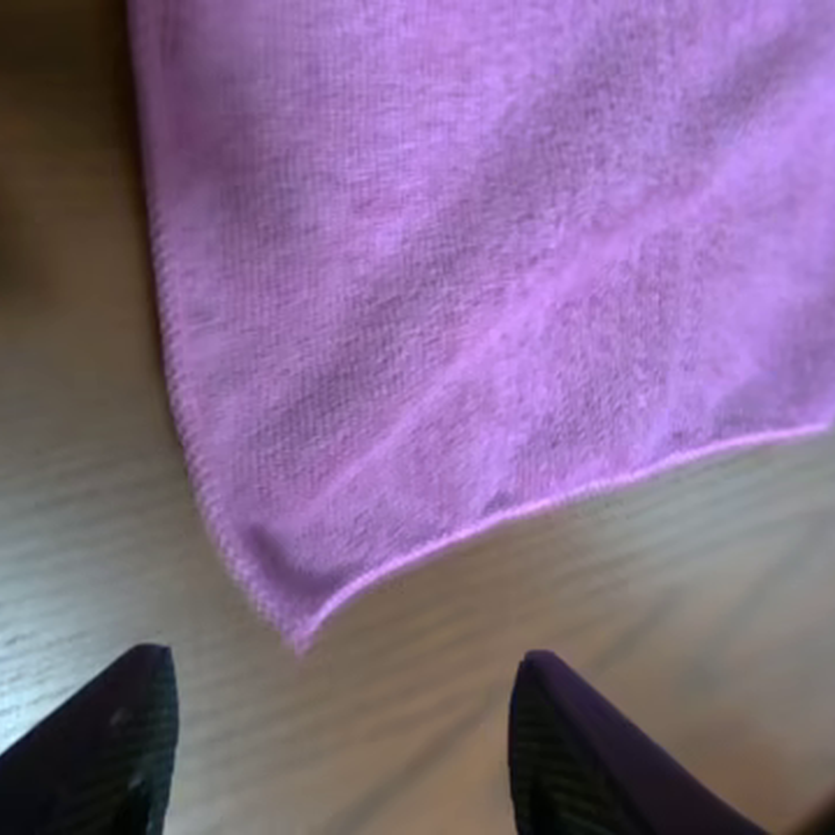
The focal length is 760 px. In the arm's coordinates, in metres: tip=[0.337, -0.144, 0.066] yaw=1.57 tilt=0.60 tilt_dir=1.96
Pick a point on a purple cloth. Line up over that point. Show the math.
Purple cloth: pixel (541, 221)
Going straight down, the gripper lands at: (138, 503)
Error right in the picture ≈ 0.100 m
Error up in the picture ≈ 0.059 m
Picture right, in the arm's axes = (cos(yaw), sin(yaw)) = (cos(1.57), sin(1.57)) = (0.001, 1.000)
Picture up, in the arm's axes = (-sin(yaw), cos(yaw)) = (-1.000, 0.001)
Move = error right × picture right + error up × picture up = 0.100 × (0.001, 1.000) + 0.059 × (-1.000, 0.001) = (-0.059, 0.100) m
New position = tip + move = (0.337, -0.144) + (-0.059, 0.100) = (0.278, -0.044) m
Distance to move = √((-0.059)² + 0.100²) = 0.116 m
Lined up before the move (within 0.02 m)? 0.116 ≥ 0.02, so no
